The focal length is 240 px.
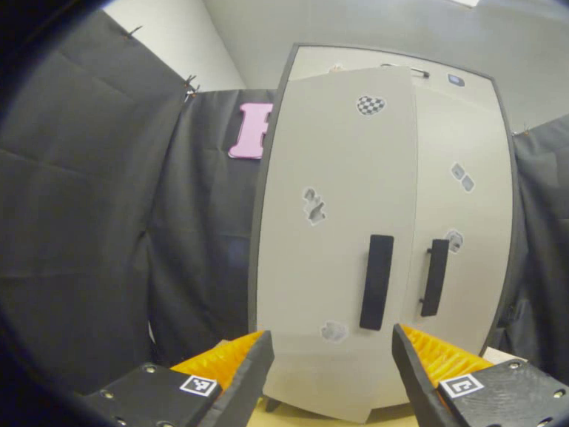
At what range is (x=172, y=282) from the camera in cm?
101.2

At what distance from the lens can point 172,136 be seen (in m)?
1.077

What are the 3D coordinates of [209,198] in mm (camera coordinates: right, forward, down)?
(-369, 1106, -80)

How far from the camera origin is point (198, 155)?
112.5cm

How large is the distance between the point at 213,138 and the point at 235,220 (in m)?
0.489

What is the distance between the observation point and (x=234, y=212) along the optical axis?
3.547ft

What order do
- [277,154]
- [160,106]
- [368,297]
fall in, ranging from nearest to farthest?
[368,297] → [277,154] → [160,106]

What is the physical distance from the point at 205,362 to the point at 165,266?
108.0 cm

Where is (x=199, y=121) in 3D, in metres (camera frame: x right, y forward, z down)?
(-0.487, 1.144, -0.554)

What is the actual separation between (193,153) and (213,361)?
1190 millimetres

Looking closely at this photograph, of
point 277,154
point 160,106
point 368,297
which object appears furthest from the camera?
point 160,106

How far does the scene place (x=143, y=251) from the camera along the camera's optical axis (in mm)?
928

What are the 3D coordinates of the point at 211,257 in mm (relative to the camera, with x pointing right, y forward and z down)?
(-358, 1078, 234)

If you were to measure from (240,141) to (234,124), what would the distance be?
5.27 inches

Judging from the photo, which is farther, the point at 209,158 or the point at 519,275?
the point at 209,158

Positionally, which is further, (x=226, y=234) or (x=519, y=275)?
(x=226, y=234)

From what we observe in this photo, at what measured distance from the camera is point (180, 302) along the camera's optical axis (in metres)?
1.000

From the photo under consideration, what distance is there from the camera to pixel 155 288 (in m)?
0.956

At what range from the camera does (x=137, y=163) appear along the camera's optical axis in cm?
89.1

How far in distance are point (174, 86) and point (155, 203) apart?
0.701 meters

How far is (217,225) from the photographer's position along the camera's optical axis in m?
1.088

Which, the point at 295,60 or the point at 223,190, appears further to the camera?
the point at 223,190

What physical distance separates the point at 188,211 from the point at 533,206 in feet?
4.897
